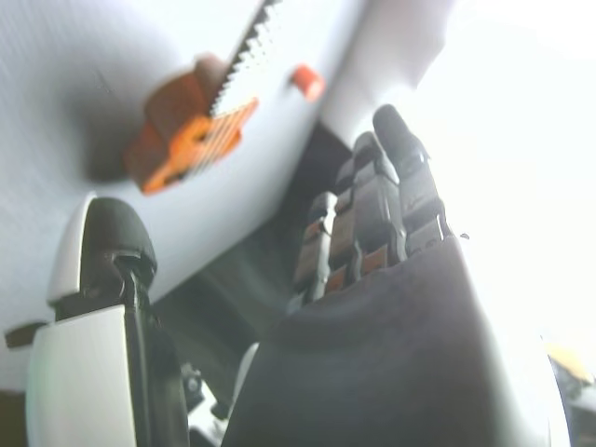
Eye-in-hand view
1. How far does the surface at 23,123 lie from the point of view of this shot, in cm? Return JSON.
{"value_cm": 20.0}
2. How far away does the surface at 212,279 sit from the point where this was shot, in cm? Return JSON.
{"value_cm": 74.8}
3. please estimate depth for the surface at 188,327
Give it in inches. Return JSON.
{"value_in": 27.0}
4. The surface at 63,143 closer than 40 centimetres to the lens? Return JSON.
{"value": true}
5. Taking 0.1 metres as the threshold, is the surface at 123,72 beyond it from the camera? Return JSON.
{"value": true}
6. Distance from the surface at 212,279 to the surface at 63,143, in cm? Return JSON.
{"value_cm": 54.8}
